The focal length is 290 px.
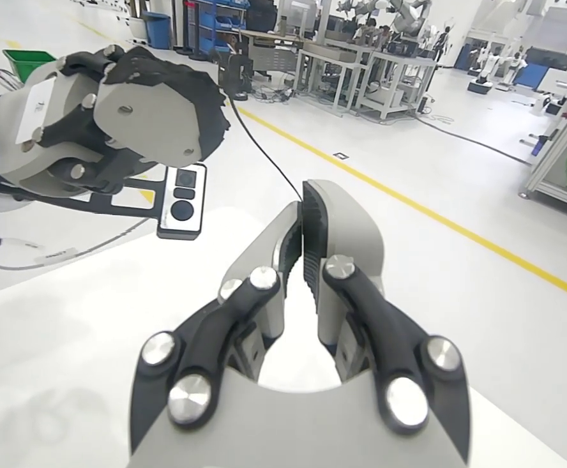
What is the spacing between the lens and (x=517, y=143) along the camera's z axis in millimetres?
3815

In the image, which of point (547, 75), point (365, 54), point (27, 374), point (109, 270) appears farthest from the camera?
point (547, 75)

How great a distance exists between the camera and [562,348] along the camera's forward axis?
1.334 meters

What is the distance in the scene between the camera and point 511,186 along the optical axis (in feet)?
8.724

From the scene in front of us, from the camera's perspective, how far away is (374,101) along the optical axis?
11.928 ft

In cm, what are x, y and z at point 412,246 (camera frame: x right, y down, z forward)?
(81.2, 6.9, 174.7)

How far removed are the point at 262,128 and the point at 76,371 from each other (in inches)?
108.06

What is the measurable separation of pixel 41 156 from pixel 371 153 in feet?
9.560

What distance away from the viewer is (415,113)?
4160mm

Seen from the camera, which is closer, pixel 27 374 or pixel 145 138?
pixel 145 138

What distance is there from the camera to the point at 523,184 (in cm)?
271.3

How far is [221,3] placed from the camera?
4045mm

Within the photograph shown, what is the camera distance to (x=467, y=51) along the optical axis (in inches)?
217.23

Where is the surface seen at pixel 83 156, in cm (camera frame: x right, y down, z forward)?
(-10.3, -4.1, 15.0)

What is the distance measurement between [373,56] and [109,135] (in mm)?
4196

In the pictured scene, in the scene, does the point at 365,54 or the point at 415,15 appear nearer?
the point at 415,15

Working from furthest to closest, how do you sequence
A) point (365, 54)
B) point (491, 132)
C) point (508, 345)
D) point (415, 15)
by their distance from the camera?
point (491, 132), point (365, 54), point (415, 15), point (508, 345)

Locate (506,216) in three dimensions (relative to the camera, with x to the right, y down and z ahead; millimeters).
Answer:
(1801, -153, 2181)

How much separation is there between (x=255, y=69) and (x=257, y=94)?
41.8 centimetres

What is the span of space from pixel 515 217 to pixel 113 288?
2755mm

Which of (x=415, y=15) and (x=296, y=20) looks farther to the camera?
(x=296, y=20)

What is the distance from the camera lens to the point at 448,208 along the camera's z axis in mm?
2141

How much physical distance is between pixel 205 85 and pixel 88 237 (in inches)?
60.41
